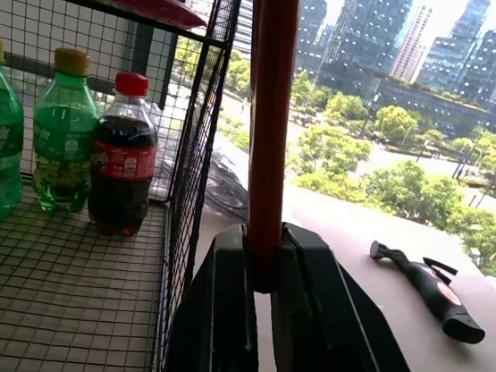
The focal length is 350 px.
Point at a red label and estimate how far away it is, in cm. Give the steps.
Pixel: (119, 163)
Edge pixels: (92, 158), (154, 165)
Span in the image = sqrt((154 - 92)**2 + (165 - 158)**2) = 62 px
Real span ~ 5.7 cm
Distance = focal length * real span / span in the image = 350 * 5.7 / 62 = 32.2 cm
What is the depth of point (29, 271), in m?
0.286
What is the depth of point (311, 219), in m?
0.550
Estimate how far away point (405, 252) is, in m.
0.536
